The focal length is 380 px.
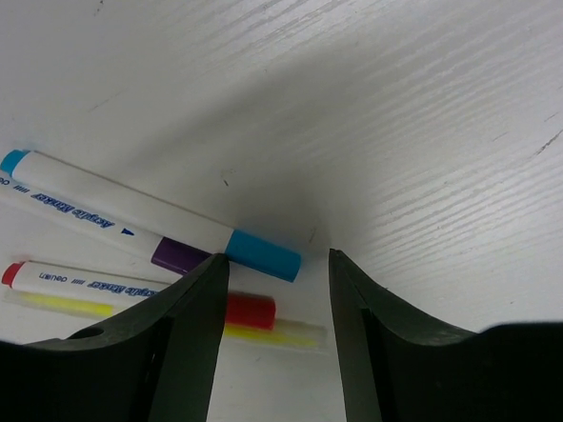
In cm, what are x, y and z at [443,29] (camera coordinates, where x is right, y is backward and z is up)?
(5.4, -12.3, 6.1)

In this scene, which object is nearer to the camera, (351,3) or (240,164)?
(351,3)

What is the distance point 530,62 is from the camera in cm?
12.4

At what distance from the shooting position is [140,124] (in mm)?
146

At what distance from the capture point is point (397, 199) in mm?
148

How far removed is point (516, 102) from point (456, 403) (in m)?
0.123

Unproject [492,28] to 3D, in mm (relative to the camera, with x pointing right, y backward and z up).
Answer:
(70, -121, 60)

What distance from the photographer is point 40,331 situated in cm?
19.4

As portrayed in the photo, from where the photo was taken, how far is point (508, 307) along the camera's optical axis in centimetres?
16.3

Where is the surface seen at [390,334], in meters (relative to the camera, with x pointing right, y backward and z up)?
(0.020, -0.067, -0.022)

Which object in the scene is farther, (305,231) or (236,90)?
(305,231)

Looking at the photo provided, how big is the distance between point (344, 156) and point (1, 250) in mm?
162

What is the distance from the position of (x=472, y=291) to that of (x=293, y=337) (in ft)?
0.274

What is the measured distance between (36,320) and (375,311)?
18.3 centimetres

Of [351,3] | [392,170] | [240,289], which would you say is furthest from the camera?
[240,289]

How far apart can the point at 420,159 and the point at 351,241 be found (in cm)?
4.3

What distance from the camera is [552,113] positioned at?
0.130 metres

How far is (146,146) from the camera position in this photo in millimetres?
149

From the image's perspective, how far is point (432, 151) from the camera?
13.9 cm

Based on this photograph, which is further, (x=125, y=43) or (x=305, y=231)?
(x=305, y=231)

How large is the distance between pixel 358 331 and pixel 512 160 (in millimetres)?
99

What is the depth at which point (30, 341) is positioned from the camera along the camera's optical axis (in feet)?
0.648

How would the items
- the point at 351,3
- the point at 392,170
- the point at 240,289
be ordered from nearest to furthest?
the point at 351,3, the point at 392,170, the point at 240,289
